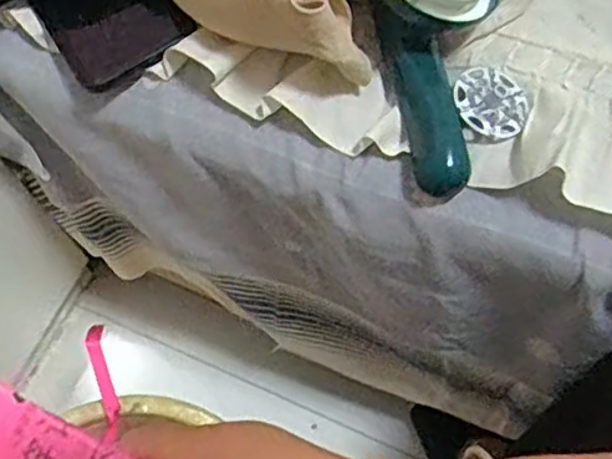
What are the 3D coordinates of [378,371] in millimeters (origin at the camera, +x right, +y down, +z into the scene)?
(66, 128, 672)

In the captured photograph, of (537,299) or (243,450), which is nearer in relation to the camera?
(243,450)

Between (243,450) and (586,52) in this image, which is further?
(586,52)

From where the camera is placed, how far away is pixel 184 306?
82.0cm

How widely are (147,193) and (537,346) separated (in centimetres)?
28.9

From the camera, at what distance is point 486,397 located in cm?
61.6

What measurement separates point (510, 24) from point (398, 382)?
34.8cm

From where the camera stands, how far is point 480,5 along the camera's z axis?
16.34 inches

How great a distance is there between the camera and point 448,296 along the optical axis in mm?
470

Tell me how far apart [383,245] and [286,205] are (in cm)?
6.8

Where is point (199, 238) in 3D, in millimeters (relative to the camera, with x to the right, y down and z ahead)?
(-81, 6, 563)

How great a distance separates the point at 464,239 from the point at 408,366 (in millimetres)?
246

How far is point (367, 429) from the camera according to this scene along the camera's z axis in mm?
763

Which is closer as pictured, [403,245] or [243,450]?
[243,450]

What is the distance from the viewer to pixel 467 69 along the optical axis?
425 mm

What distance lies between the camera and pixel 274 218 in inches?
19.66

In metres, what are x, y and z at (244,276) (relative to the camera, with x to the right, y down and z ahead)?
(-0.050, 0.038, 0.600)

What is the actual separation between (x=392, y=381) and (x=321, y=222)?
265mm

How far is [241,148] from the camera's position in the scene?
1.455 ft

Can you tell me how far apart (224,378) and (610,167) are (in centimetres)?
51.1

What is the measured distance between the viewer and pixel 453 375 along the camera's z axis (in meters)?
0.599

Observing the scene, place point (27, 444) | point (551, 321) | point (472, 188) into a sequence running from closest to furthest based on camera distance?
point (27, 444)
point (472, 188)
point (551, 321)

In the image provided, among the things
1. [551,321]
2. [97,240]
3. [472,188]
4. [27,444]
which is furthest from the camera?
[97,240]
